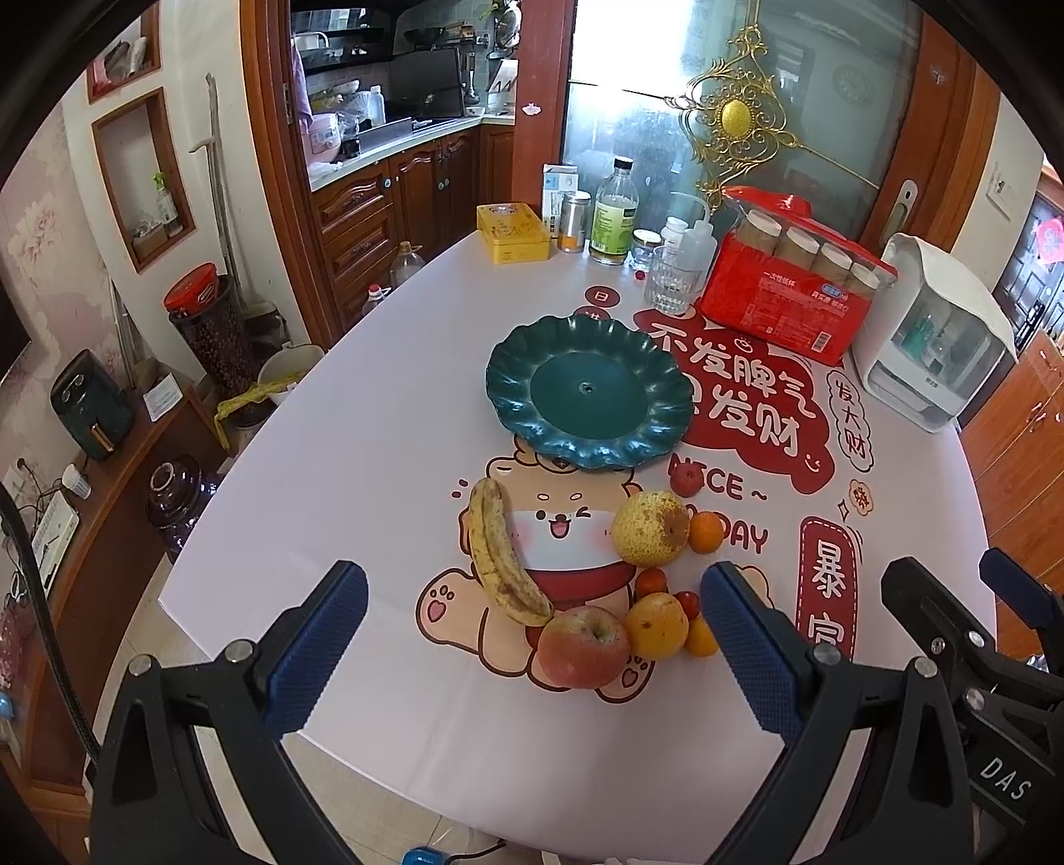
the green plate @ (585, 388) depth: 19 in
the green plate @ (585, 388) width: 9 in
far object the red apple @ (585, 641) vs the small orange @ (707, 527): the small orange
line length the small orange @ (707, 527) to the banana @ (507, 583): 7 in
